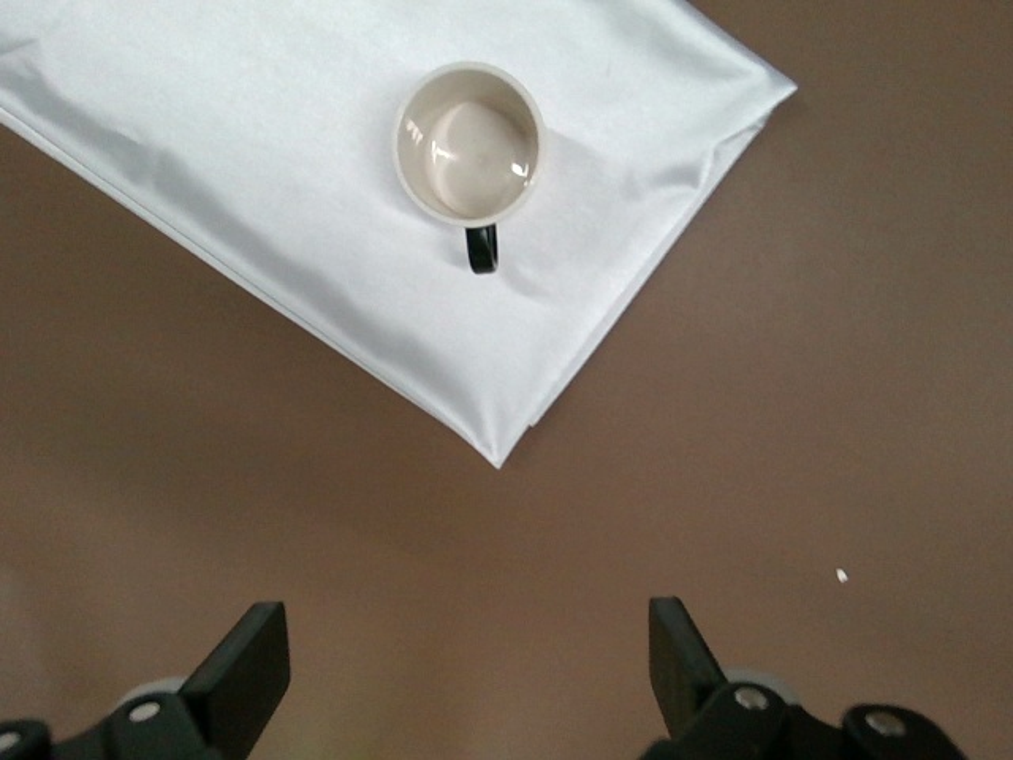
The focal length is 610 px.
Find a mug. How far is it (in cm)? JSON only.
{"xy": [469, 130], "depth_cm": 44.7}
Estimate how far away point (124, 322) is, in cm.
49.8
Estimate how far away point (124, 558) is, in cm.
55.0
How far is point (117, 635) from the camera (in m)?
0.571
